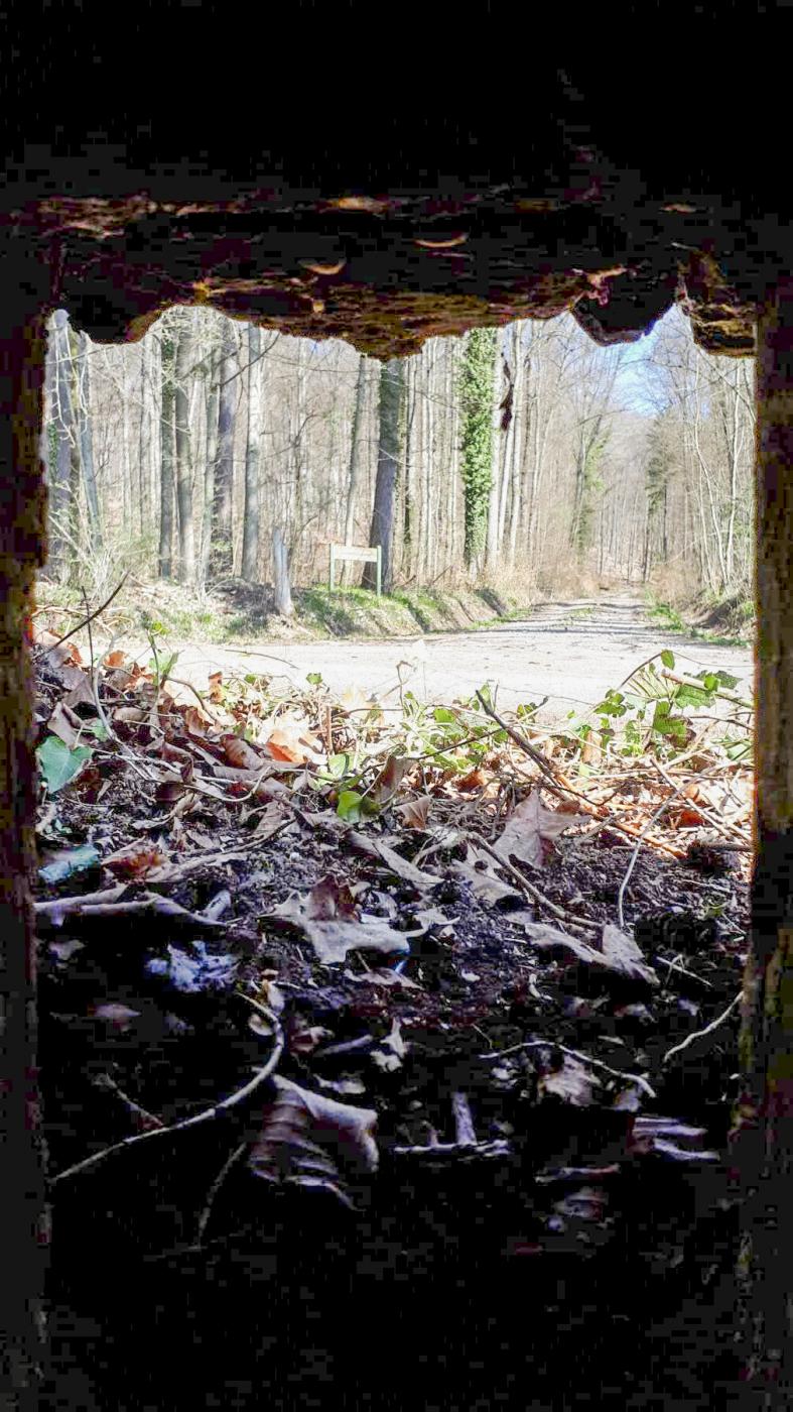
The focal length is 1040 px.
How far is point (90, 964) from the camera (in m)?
0.65
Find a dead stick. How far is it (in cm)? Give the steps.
Location: (196, 1118)
Edges: (49, 1185), (281, 1052)
Size in the image = √((281 - 49)² + (1185 - 1052)²) = 267 px
True size ≈ 15.3 cm
Distance = focal length · true size / size in the image = 1040 · 15.3 / 267 = 59.6 cm
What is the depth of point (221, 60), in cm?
49.9
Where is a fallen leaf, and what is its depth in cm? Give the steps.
Location: (338, 924)
Edges: (279, 906), (409, 949)
Size in the image = √((409 - 279)² + (949 - 906)²) = 137 px
True size ≈ 9.2 cm
Distance = focal length · true size / size in the image = 1040 · 9.2 / 137 = 69.8 cm
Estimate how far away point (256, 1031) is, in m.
0.63
